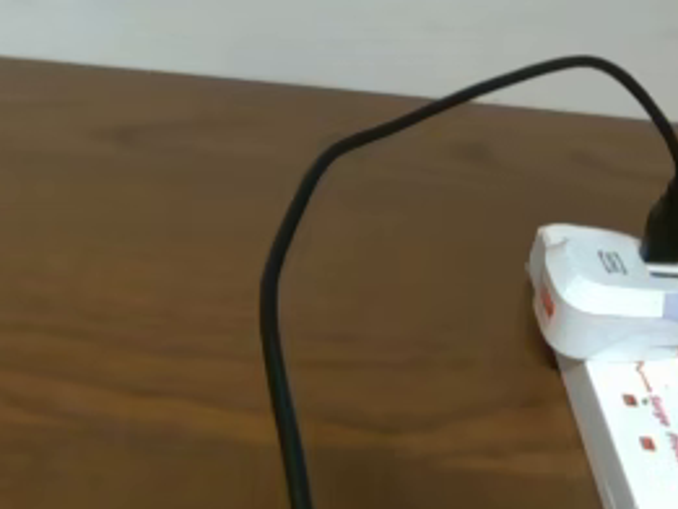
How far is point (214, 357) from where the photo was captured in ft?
1.20

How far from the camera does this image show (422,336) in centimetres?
39.2

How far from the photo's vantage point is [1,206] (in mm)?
446

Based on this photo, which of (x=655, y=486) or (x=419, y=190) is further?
(x=419, y=190)

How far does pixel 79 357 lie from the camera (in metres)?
0.36

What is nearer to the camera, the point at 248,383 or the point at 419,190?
the point at 248,383

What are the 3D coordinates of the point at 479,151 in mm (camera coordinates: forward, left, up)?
(554, -92, 68)

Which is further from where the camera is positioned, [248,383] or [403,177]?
[403,177]

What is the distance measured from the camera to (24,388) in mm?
339

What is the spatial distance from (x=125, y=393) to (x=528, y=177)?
29.6 cm

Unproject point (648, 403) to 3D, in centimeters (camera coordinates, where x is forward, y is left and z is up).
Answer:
(33.5, -12.0, -5.8)

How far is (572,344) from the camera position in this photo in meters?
0.35

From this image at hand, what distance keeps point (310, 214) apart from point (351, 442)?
167 mm

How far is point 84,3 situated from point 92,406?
0.36 meters

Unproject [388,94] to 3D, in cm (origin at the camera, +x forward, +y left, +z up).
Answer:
(62.6, -3.7, 12.0)

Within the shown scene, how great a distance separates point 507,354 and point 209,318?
0.14m

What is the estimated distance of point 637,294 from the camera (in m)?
0.34

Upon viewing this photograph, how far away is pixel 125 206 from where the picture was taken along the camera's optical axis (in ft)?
1.50

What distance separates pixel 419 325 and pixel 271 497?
121mm

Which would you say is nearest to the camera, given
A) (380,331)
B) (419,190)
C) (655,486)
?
(655,486)

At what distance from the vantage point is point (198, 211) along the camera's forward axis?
18.14 inches

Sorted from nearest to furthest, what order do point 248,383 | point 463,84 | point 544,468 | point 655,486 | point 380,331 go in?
point 655,486, point 544,468, point 248,383, point 380,331, point 463,84

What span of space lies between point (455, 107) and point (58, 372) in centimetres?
36.2
